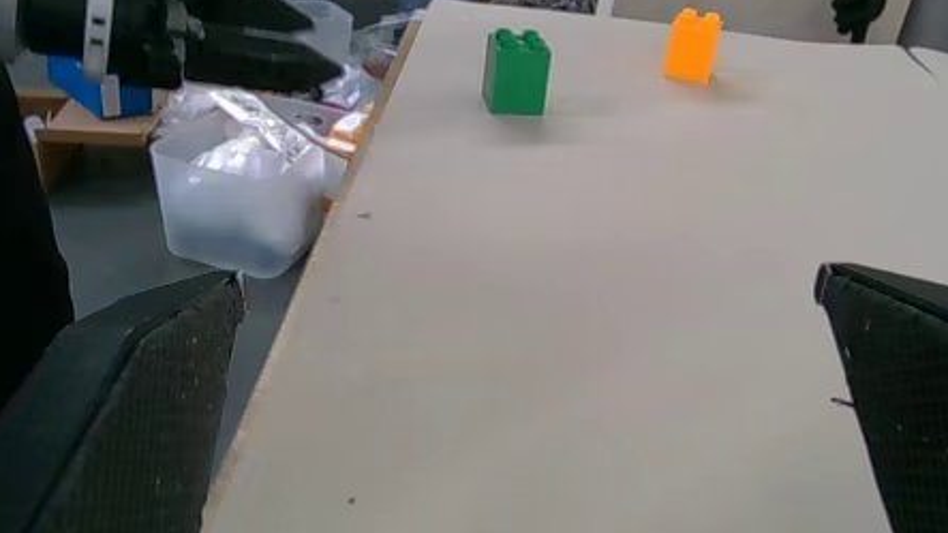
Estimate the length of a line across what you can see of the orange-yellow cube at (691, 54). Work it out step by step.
Actual size: about 4.5 cm
Edges: (686, 82), (699, 15)
Apparent size = sqrt((699 - 686)^2 + (82 - 15)^2) = 68 px
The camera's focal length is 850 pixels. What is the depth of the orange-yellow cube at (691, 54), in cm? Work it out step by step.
Depth = focal length * actual size / apparent size = 850 * 4.5 / 68 = 56.2 cm
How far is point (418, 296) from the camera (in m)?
0.312
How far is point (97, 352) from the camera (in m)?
0.073
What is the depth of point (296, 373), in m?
0.268
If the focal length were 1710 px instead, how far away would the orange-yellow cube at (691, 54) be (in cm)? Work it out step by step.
Depth = focal length * actual size / apparent size = 1710 * 4.5 / 68 = 113.2 cm
